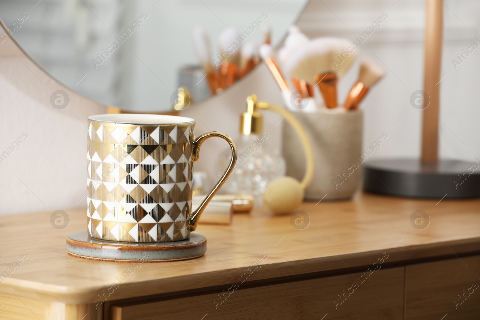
what is distance between the ceramic brush holder seen at (327, 152) and the perfume bottle seen at (252, 159)
I need it in centimetres. No need to be exact. Tell me briefly. -> Roughly 8 cm in a straight line.
what is distance between the ceramic coaster seen at (135, 249) and the gold patterned mug seen at (144, 177)
I need it in centimetres. No need to be exact. Tell me briefly. -> Roughly 6 cm in a straight line.
what is distance between the makeup brush seen at (322, 64) and the spot at (134, 14)
I need it in centimetres. No need to be exact. Tell me briefly. -> Roughly 20 cm in a straight line.
what is distance between the spot at (205, 165) and the spot at (347, 14)
I need it in centimetres. No need to be exact. Tell me briefly. -> Roughly 27 cm in a straight line.
i need the depth for the ceramic coaster seen at (135, 249)
I need it in centimetres. No need to be exact. Tell me briefly. -> 64 cm.
Figure out whether the ceramic brush holder seen at (327, 152) or the gold patterned mug seen at (144, 177) is nearer the camera. Tell me briefly. -> The gold patterned mug, I think.
the depth at the makeup brush seen at (322, 64) in centimetres? No need to be exact. Tell me briefly. -> It's about 84 cm away.
